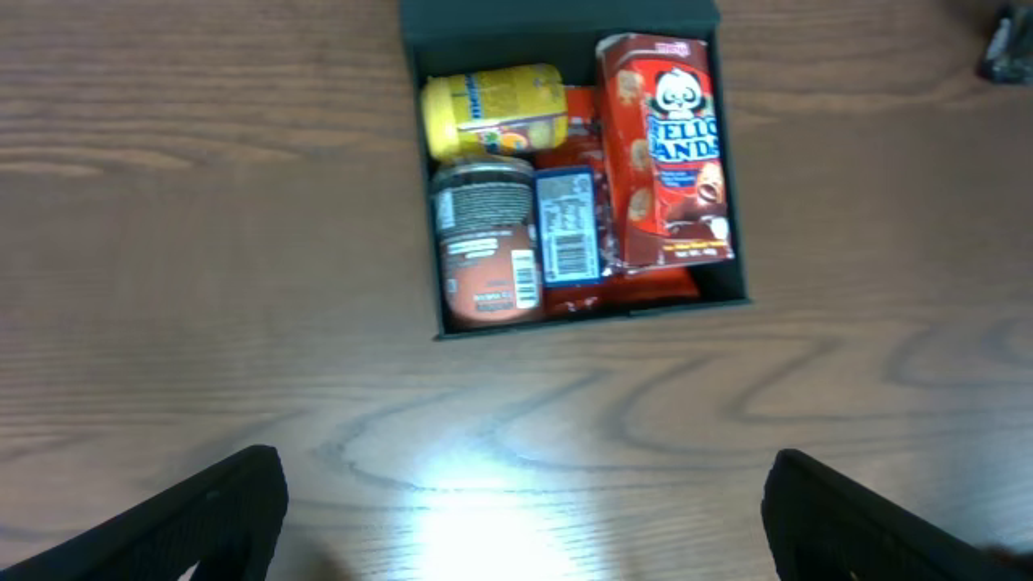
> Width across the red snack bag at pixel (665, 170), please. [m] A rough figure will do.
0.07 m
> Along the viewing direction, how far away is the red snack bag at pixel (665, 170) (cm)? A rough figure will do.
32 cm
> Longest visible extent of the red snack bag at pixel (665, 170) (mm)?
139 mm
